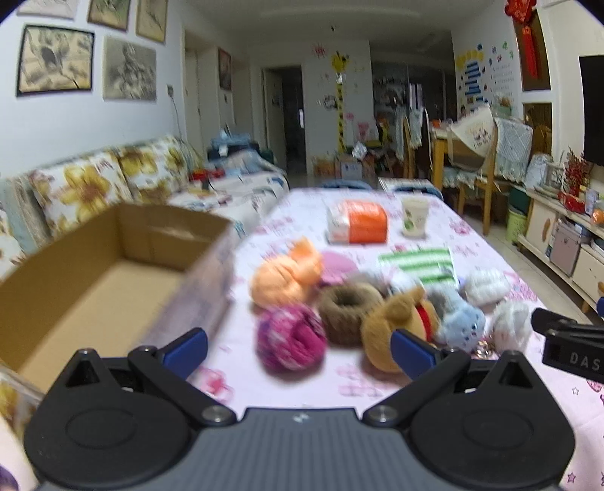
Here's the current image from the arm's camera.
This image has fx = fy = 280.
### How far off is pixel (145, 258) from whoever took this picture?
383 millimeters

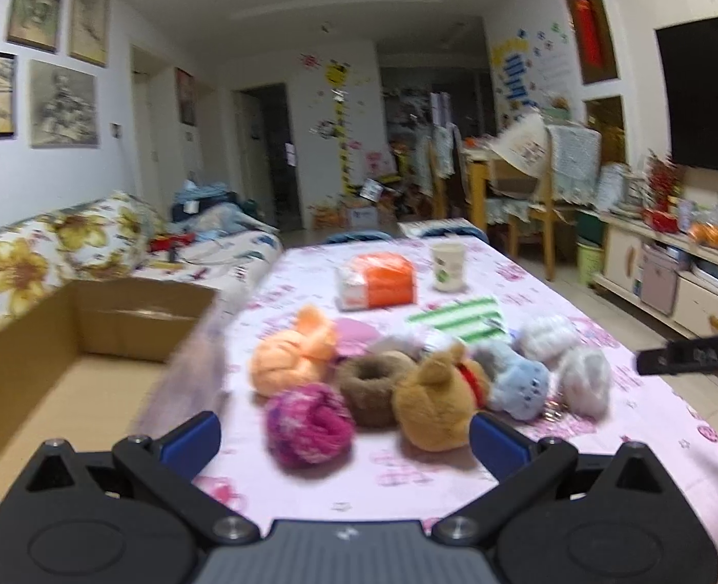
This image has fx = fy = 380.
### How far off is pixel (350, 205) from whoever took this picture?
4082 millimeters

